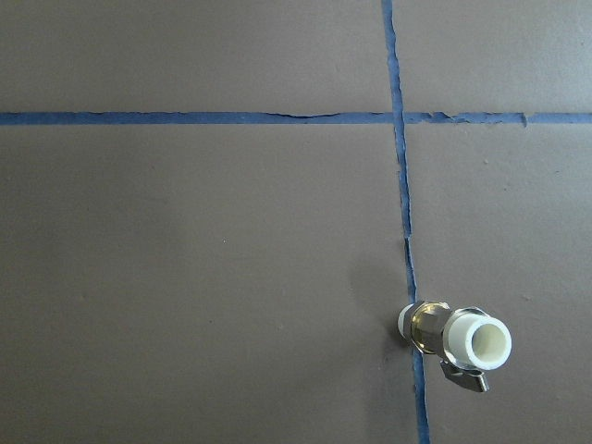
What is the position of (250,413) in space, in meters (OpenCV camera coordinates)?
(-0.035, 0.145, 0.330)

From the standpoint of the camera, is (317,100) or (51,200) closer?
(51,200)

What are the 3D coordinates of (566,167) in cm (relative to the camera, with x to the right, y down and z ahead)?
(25.3, -5.3, 40.2)

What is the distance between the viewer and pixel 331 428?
34.0 centimetres

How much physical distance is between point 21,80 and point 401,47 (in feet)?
1.018

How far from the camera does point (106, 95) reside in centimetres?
33.3

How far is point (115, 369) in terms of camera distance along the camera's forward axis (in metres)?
0.316

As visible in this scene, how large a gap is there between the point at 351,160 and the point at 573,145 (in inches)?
8.64

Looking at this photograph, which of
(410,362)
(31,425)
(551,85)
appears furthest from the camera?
(551,85)

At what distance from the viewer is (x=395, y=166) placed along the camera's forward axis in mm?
371

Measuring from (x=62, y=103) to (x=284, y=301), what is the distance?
0.749 ft

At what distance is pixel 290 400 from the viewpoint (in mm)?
336

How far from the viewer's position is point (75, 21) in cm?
33.3

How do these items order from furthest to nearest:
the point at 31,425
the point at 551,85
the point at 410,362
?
the point at 551,85, the point at 410,362, the point at 31,425

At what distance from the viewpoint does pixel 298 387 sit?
339 mm

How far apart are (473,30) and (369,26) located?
0.101 metres

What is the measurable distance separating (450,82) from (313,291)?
8.86 inches

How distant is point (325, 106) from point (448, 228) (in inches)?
5.89

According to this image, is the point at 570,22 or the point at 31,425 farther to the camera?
the point at 570,22

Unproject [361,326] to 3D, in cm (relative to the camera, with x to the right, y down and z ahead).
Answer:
(5.3, 8.4, 35.3)

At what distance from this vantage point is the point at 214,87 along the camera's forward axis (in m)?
0.349

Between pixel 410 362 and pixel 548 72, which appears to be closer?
pixel 410 362

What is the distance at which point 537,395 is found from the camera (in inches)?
14.77
